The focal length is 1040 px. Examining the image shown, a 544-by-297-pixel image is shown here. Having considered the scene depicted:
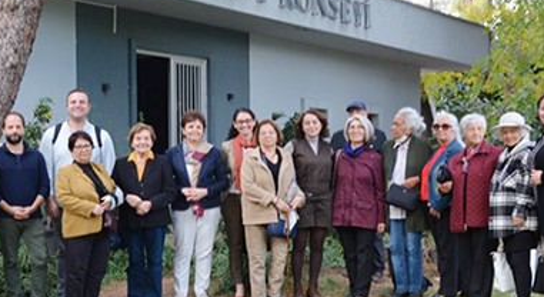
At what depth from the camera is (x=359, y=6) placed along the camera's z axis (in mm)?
16931

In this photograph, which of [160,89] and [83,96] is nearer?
[83,96]

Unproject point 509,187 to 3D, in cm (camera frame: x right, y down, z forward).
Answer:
(188, 31, 832)

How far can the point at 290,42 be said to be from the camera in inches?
689

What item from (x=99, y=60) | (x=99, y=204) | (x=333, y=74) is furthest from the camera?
(x=333, y=74)

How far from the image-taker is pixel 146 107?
593 inches

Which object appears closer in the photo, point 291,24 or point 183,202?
point 183,202

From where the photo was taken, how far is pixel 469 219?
28.7 ft

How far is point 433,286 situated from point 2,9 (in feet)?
17.1

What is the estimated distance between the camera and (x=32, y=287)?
29.6 ft

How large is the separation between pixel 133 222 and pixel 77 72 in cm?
469

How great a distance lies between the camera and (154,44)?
14374mm

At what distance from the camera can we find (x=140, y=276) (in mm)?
9177

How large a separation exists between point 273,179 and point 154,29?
5625 millimetres

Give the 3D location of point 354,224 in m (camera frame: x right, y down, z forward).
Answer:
(0.77, 0.71, 9.66)

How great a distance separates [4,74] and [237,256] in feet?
9.62

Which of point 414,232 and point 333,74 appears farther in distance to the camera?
point 333,74

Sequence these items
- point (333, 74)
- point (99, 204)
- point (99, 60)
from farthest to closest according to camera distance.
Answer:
1. point (333, 74)
2. point (99, 60)
3. point (99, 204)

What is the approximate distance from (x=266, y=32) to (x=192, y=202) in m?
7.54

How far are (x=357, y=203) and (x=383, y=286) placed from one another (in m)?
1.59

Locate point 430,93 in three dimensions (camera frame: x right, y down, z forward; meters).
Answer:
(3.92, -1.36, 25.85)

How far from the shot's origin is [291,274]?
9979mm

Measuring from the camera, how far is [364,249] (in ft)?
32.1
